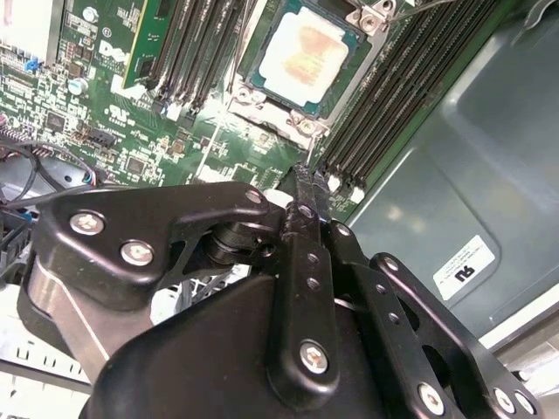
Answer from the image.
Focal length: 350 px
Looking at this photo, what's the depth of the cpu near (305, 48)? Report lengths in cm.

About 20.0 centimeters.

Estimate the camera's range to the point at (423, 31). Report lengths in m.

About 0.199 meters.

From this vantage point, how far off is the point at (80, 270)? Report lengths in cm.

About 6.4 centimeters.

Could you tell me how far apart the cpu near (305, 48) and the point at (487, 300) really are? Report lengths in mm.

About 159 millimeters.

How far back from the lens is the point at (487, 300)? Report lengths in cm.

About 13.8 centimeters.

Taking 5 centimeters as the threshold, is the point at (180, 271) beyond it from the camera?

Yes.

